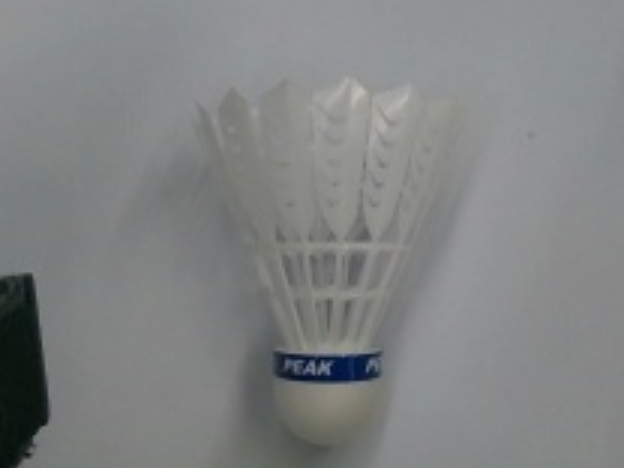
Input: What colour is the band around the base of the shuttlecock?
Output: Blue with white lettering
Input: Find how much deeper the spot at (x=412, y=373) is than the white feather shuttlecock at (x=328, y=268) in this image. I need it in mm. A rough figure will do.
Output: 26 mm.
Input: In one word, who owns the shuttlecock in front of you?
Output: Unknown
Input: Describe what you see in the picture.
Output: A white shuttlecock with a blue band marked PEAK lies on a plain pale grey surface, with part of a dark object at the left edge.
